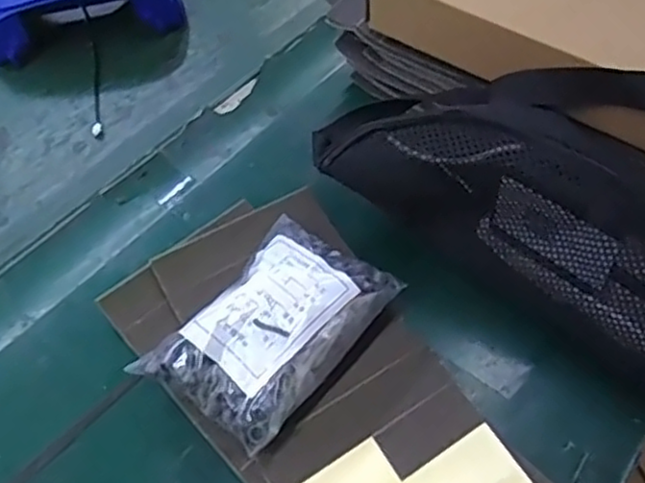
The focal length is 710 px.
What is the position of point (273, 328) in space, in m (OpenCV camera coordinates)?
(-0.027, 0.048, 0.411)

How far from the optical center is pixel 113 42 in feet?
2.07

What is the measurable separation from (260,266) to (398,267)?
10.4cm

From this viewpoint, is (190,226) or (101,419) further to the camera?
(190,226)

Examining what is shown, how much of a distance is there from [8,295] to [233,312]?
0.565 ft

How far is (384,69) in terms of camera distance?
561 mm

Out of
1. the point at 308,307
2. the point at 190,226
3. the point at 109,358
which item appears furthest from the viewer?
the point at 190,226

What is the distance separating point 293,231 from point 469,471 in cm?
18.0

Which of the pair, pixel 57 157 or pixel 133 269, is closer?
pixel 133 269

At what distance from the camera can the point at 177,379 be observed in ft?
1.38

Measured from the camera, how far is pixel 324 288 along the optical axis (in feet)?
1.39

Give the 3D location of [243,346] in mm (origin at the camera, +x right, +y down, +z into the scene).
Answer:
(-44, 58, 414)

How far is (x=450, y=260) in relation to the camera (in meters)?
0.47

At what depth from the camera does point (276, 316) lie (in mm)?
413

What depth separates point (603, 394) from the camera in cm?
43.5

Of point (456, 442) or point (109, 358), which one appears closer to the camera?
point (456, 442)

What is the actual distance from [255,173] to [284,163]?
0.02 m

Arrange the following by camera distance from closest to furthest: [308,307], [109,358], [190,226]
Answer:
[308,307], [109,358], [190,226]

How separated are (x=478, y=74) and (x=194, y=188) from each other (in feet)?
0.74

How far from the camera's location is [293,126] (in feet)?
1.89

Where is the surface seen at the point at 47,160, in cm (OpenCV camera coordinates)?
(-21.3, -6.5, 56.6)

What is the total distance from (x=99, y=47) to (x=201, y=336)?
33.2cm

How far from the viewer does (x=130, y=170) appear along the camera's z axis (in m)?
0.55
